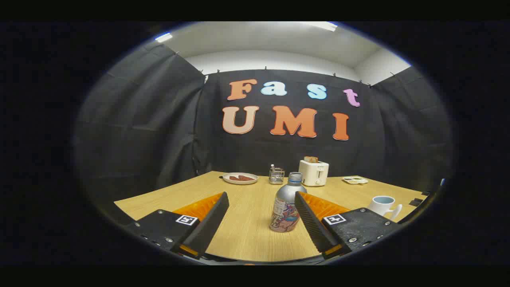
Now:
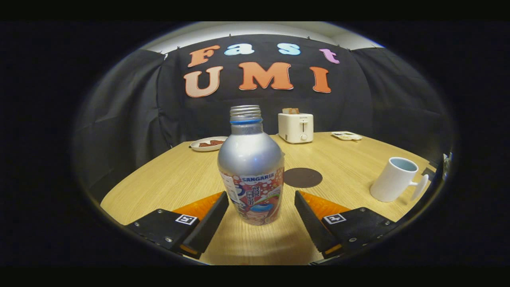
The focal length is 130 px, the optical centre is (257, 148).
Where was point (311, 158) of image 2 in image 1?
hidden
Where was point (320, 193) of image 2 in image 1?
hidden
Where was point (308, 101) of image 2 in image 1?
[327, 148]
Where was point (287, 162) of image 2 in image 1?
hidden
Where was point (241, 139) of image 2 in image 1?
[288, 186]
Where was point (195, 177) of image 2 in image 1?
[233, 203]
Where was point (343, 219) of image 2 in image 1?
on the gripper
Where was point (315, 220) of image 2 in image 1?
on the gripper
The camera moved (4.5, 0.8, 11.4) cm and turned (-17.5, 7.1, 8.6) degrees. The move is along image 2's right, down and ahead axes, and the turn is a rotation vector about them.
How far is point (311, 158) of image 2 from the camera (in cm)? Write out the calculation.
Match in image 1: hidden, so can't triangulate
Estimated depth ~ 32.5 cm
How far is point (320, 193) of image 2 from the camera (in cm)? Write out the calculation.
Match in image 1: hidden, so can't triangulate
Estimated depth ~ 18.9 cm
